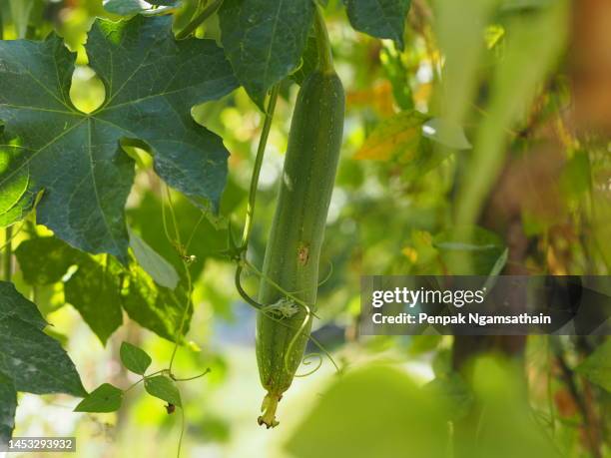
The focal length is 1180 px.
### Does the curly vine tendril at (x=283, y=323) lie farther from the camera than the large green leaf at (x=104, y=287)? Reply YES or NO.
NO

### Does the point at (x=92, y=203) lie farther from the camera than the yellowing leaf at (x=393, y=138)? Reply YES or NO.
NO

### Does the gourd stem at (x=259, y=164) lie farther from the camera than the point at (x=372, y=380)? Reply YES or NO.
YES

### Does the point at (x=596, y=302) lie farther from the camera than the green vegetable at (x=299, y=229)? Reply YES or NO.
YES

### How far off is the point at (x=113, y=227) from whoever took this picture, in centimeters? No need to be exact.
91 cm

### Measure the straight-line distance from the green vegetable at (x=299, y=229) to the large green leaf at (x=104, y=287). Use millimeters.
291 mm

